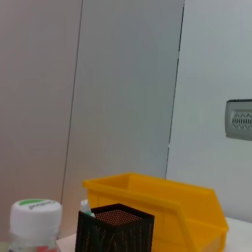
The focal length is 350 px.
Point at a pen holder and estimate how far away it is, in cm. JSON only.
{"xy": [114, 229], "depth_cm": 41.3}
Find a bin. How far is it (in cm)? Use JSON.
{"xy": [165, 206], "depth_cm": 51.2}
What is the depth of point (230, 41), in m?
0.94
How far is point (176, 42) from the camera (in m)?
0.97
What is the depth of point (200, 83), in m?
0.96
